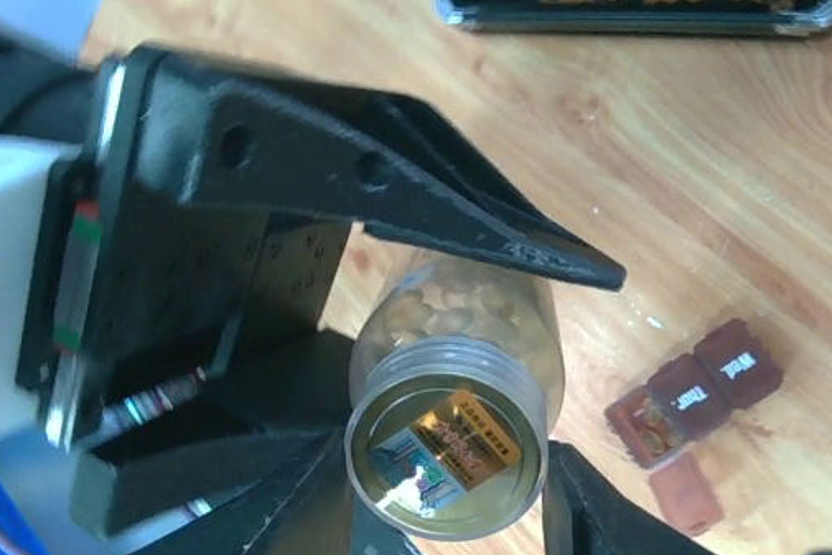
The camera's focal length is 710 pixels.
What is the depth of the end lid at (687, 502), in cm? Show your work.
True size ≈ 3.8 cm
Opposite edges: (667, 461), (702, 532)
Size in the image = √((702 - 667)² + (532 - 461)²) = 79 px
Distance = focal length × true size / size in the image = 710 × 3.8 / 79 = 34.2 cm
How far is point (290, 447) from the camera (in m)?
0.17
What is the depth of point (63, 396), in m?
0.14
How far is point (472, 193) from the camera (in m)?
0.17
